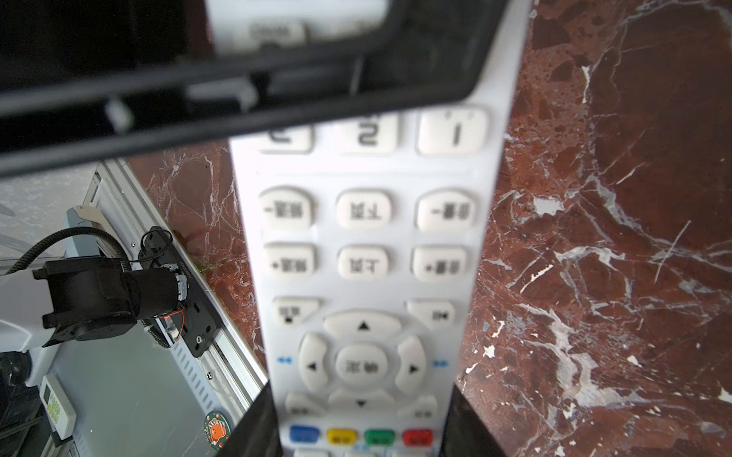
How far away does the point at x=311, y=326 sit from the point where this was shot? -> Estimated at 62 mm.
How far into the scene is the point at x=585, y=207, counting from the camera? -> That's 221 mm.
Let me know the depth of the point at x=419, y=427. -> It's 74 mm away.
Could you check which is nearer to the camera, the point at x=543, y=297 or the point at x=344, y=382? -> The point at x=344, y=382 is closer.
